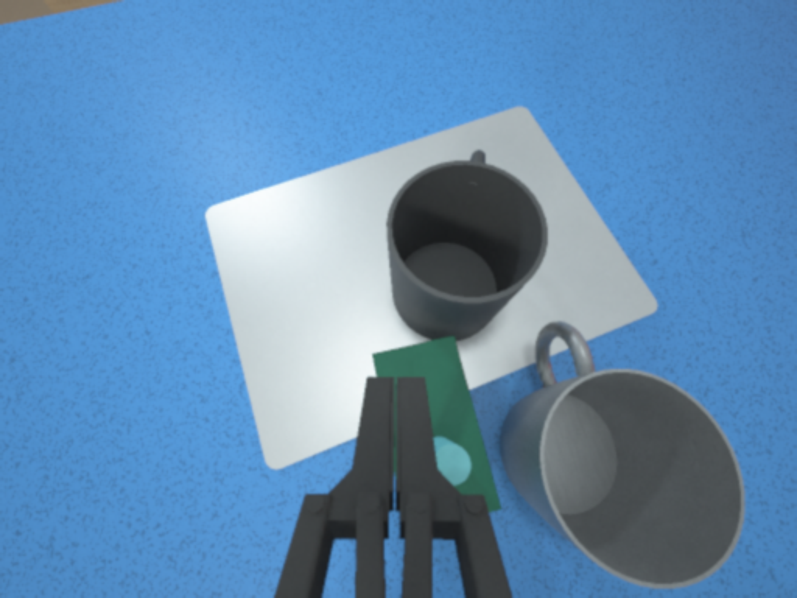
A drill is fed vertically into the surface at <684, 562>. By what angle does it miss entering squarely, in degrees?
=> 89
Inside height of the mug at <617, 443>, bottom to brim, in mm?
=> 87
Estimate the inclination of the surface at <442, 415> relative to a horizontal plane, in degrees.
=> 0
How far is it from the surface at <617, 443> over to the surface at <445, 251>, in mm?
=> 188
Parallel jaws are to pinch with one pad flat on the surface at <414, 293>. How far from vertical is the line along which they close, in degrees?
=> 90
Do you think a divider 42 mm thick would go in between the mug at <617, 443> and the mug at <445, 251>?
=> no
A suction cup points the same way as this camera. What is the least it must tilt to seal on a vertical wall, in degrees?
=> 71
